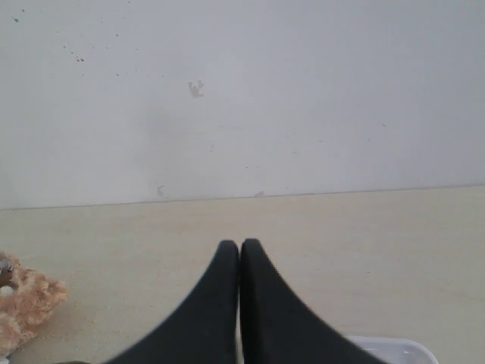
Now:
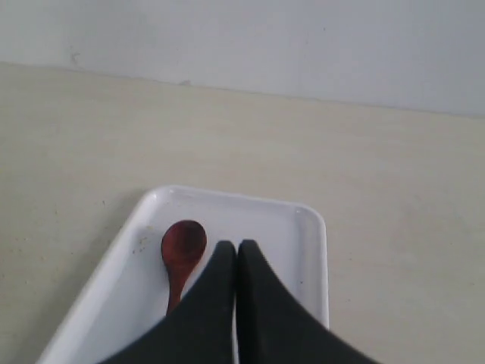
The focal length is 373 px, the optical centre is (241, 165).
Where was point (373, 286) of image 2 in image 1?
out of view
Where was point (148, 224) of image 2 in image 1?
out of view
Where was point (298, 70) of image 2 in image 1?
[368, 167]
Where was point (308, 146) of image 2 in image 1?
[396, 255]
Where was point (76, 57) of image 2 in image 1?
[161, 189]
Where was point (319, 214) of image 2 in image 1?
[428, 347]
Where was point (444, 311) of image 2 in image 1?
out of view
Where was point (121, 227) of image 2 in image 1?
out of view
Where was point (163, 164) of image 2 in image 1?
hidden
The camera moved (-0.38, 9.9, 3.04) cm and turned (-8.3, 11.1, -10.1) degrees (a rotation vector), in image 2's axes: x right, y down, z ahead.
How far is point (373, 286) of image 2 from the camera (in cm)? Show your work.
In image 1: out of view, so can't triangulate
Depth by eye ≈ 33.7 cm
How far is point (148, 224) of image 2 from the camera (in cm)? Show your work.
In image 1: out of view, so can't triangulate
Depth by eye ≈ 38.5 cm
